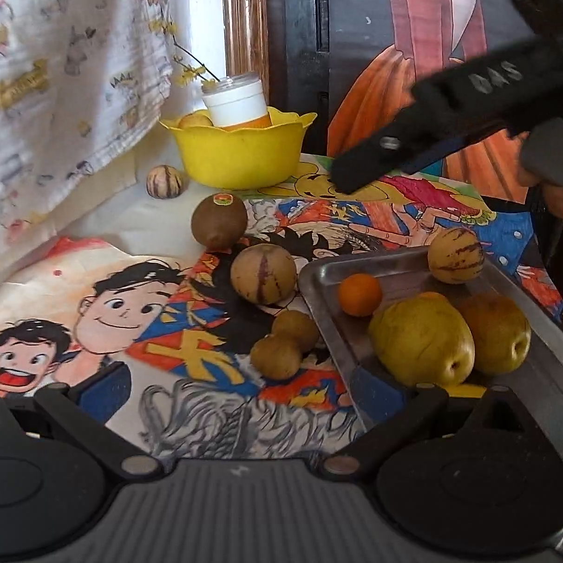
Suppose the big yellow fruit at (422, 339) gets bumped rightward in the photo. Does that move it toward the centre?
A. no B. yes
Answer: A
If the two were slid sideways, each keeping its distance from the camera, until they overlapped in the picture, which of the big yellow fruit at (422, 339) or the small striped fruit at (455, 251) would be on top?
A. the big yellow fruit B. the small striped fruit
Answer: A
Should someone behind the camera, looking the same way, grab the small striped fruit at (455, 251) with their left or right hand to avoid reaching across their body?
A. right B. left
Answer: A
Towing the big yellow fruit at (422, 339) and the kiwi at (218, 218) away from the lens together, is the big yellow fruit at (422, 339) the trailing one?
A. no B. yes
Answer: B
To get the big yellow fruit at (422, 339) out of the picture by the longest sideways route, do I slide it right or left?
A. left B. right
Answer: A
